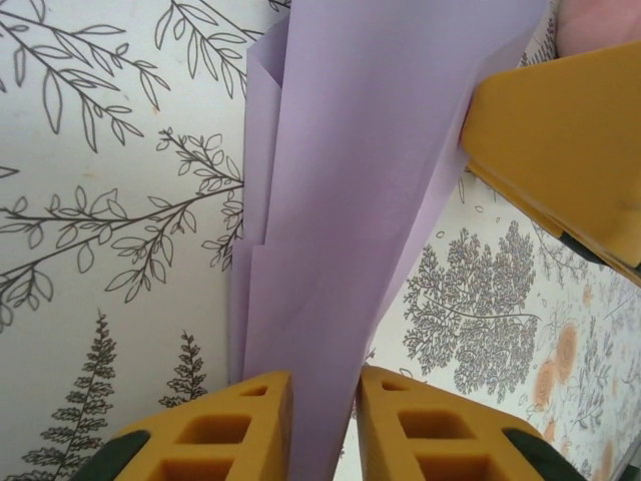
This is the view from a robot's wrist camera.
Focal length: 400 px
[request] Which way, closer to the camera or farther from it, must the pink toy at (591, 24) be carried to arrive at the paper at (382, 75)? Format: JSON
[reply] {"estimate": "closer"}
[request] Is the pink toy at (591, 24) to the right of the paper at (382, 75) or to the left of it, in the image? Format: JSON
[reply] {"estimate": "right"}
[request] Hey, if I want the gripper to line up with the pink toy at (591, 24), should it head down or up in the picture? Format: JSON
[reply] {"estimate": "up"}
